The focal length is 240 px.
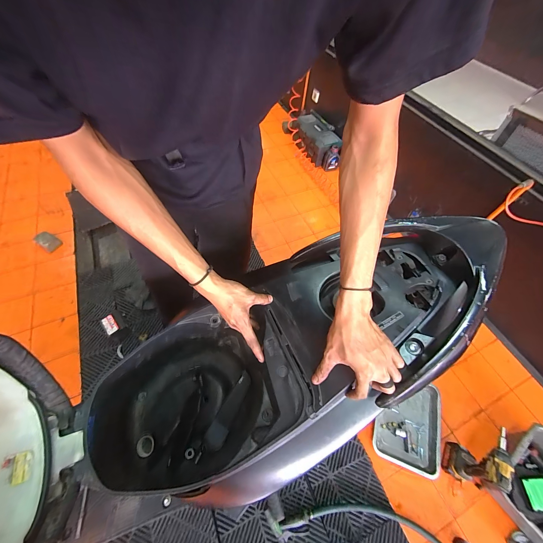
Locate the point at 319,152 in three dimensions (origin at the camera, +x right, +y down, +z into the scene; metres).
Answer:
(0.351, -0.876, 1.764)

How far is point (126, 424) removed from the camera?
0.607 m

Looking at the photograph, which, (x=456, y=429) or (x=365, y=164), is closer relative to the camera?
(x=365, y=164)

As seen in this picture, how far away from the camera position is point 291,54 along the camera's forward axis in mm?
230

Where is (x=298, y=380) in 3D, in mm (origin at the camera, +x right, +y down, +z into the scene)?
(48, 195, 428)

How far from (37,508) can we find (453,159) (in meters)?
1.986

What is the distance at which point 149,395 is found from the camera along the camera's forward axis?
0.660m

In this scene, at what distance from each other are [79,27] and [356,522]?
1331 mm

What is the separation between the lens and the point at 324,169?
6.079 ft

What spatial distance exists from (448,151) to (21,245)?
2.493m

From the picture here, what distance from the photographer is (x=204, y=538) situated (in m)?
0.806

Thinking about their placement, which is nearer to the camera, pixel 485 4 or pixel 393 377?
pixel 485 4

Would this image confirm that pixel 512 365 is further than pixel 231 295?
Yes

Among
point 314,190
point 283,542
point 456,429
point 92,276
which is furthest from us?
point 314,190

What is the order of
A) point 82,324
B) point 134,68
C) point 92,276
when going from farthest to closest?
point 92,276, point 82,324, point 134,68

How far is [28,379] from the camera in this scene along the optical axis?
0.414 m

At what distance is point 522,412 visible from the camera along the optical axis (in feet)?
3.301

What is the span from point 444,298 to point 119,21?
22.29 inches

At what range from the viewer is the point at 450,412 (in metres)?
1.060

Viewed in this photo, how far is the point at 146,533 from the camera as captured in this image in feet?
2.634

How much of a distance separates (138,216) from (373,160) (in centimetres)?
32.6

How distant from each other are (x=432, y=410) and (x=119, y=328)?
56.70 inches

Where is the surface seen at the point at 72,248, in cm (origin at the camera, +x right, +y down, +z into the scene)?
(-114.8, -13.2, 138.6)
